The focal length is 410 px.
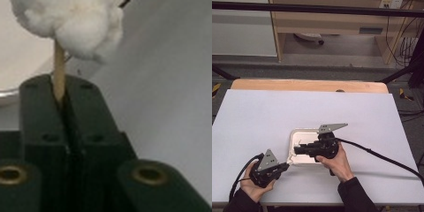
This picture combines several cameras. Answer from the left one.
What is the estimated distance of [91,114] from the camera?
0.085 metres

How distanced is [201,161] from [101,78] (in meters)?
0.047

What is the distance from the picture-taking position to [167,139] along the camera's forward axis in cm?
15.6

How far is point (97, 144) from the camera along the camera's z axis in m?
0.076

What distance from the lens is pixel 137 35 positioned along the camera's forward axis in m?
0.180

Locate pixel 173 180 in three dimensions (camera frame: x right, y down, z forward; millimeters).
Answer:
(10, 12, 72)

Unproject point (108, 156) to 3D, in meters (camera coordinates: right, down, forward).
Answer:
(0.000, 0.009, 0.077)

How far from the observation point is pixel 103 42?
0.080 m

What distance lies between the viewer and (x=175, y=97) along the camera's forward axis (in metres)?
0.167

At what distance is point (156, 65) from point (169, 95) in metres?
0.015

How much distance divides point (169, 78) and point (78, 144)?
9.8cm

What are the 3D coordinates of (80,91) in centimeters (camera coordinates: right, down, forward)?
(-0.6, -0.3, 9.3)

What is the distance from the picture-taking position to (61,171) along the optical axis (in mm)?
77

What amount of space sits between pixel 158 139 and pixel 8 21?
0.251ft

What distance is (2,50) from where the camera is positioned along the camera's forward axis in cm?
16.1

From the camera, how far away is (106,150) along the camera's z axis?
0.076 metres
